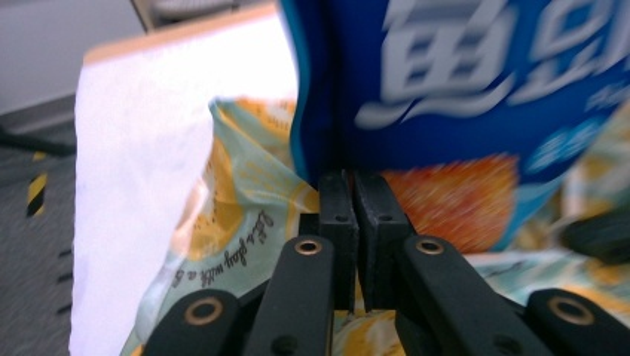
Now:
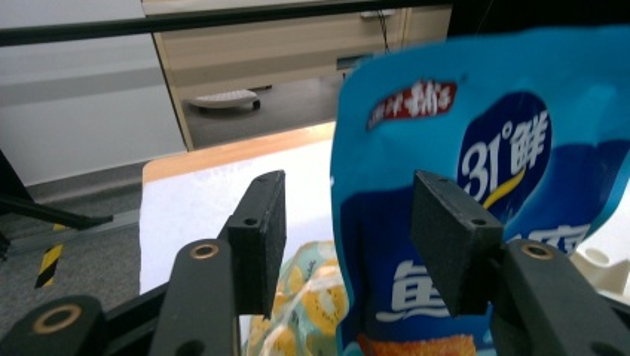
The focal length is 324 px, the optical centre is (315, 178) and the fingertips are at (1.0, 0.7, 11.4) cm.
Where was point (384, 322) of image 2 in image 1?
[367, 129]
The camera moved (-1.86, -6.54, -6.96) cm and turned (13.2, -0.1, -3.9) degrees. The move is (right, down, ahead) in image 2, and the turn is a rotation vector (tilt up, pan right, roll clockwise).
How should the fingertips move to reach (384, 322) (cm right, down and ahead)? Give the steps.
Match in image 1: (367, 129)
Lens distortion: small
Without the rotation = (367, 129) rotated by (-13.2, 0.1, 3.9) degrees = (368, 208)
Parallax in y = 208 - 322 = -114 px
Pixels from centre = 208 - 178 = 30 px
Depth = (focal length * move down - pixels from centre * move ahead) / parallax = (324 * (-6.54) - 30 * (-6.96)) / (-114) = (-2118.96 - (-208.8)) / (-114) = -1910.16 / (-114) = 16.8 cm
Right of the camera = (x - centre x) * depth / focal length = (384 - 315) * 16.8 / 324 = 3.6 cm
Down from the camera = (y - centre y) * depth / focal length = (322 - 178) * 16.8 / 324 = 7.5 cm
From the fingertips = (right, down, depth) - fingertips = (3.6, 7.5, 16.8) - (1.0, 0.7, 11.4) = (2.6, 6.8, 5.4) cm
Would the fingertips close on that exact spot? no
